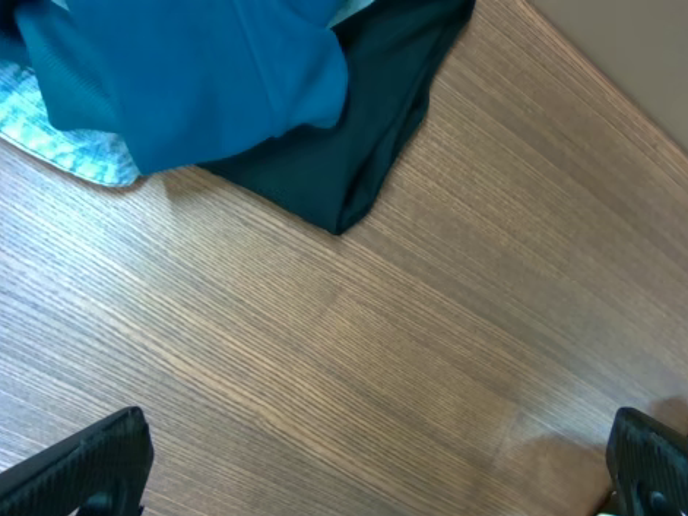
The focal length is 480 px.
To center on the black garment at x=316, y=170, the arm must translate left.
Only counting the approach direction, the black garment at x=316, y=170 is forward of the fingertip plane by 0.20 metres.
